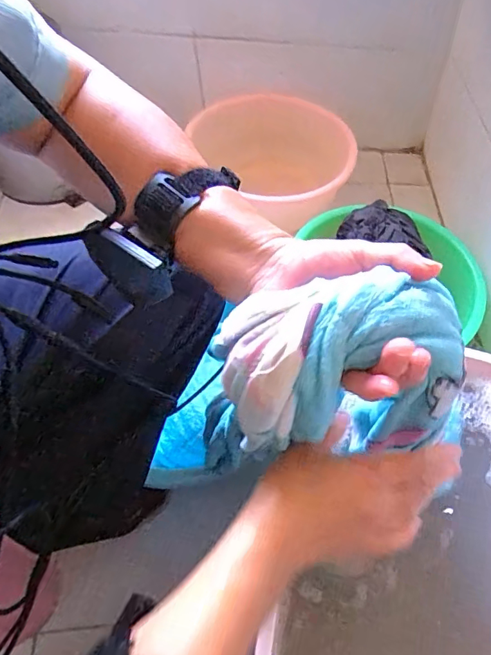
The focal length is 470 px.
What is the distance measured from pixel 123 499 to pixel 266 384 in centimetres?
45.5

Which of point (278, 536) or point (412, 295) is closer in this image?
point (412, 295)

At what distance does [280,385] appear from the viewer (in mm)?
271

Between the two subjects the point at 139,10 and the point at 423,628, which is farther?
the point at 139,10

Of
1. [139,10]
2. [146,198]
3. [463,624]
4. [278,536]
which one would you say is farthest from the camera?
[139,10]

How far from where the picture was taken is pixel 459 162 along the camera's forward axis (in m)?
1.12

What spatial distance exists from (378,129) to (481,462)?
2.974ft

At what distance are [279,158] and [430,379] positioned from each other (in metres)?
1.05

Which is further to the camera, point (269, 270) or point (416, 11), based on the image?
point (416, 11)

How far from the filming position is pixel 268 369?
10.74 inches

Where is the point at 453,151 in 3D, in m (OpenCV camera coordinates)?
(0.547, -0.465, 1.107)

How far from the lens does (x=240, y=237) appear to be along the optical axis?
1.101ft

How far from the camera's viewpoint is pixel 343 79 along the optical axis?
1.08 m

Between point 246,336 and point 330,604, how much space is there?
401mm

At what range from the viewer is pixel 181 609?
278mm

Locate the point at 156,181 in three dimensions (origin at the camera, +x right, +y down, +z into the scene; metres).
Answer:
(-0.056, -0.104, 0.342)

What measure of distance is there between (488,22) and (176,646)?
99.3cm

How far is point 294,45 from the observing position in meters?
1.02

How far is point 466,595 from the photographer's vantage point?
0.52 metres

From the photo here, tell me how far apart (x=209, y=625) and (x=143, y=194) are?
26.3cm

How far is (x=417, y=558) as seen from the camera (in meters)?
0.55

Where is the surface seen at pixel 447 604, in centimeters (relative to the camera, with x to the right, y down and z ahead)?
(23.1, 30.5, 52.4)

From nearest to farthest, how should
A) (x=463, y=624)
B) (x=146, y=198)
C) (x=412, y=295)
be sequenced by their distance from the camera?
1. (x=412, y=295)
2. (x=146, y=198)
3. (x=463, y=624)
